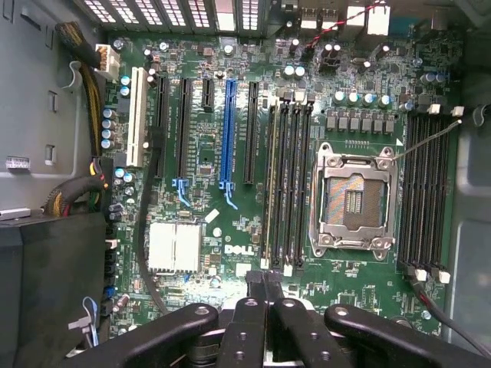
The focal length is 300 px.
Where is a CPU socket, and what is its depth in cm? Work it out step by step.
Position in the image: (354, 193)
Edges: (350, 248), (356, 156)
Size in the image = √((356 - 350)² + (248 - 156)²) = 92 px
Actual size ≈ 8.3 cm
Distance = focal length × actual size / size in the image = 300 × 8.3 / 92 = 27.1 cm
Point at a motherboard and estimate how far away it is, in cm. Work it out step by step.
Position in the image: (280, 178)
Edges: (113, 184), (453, 184)
Size in the image = 453 - 113 = 340 px
Actual size ≈ 30.5 cm
Distance = focal length × actual size / size in the image = 300 × 30.5 / 340 = 26.9 cm
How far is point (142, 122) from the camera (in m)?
0.267
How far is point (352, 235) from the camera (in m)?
0.269
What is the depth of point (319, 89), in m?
0.271
